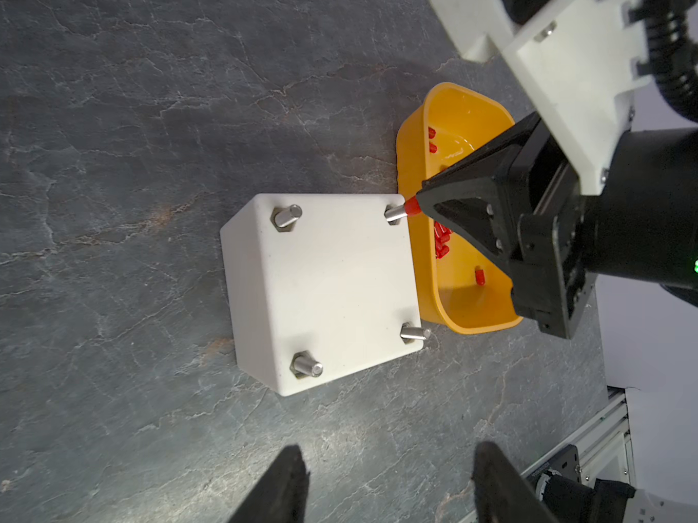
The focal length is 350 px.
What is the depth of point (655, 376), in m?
0.64
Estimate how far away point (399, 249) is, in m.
0.25
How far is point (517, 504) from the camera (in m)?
0.07
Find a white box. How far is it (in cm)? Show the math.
Location: (323, 289)
Endpoints: (308, 194), (333, 379)
Size in the image = sqrt((333 - 308)^2 + (379 - 194)^2) = 187 px
Actual size ≈ 10.6 cm
Distance from the camera = focal length * actual size / size in the image = 350 * 10.6 / 187 = 19.8 cm
